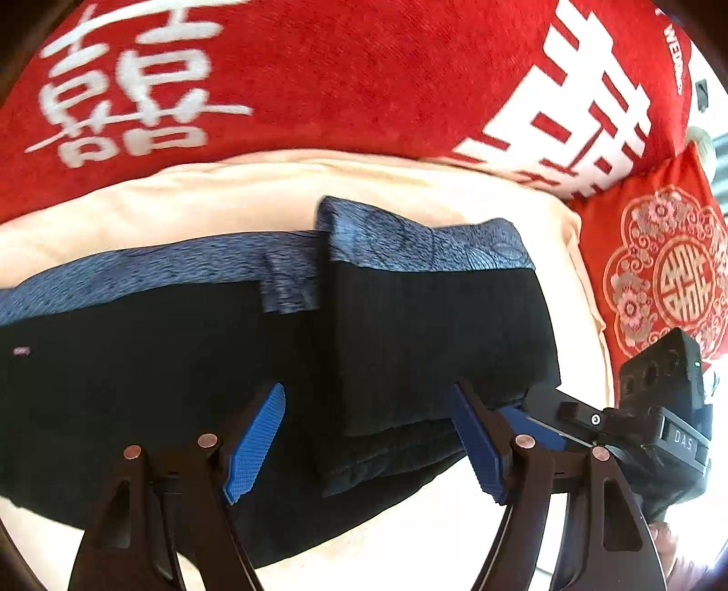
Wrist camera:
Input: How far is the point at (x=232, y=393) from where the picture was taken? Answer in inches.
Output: Looks like 6.4 inches.
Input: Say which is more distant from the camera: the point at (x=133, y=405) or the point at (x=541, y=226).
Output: the point at (x=541, y=226)
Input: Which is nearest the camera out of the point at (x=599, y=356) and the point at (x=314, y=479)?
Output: The point at (x=314, y=479) is closest.
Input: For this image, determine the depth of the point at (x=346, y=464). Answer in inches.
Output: Looks like 6.4 inches.
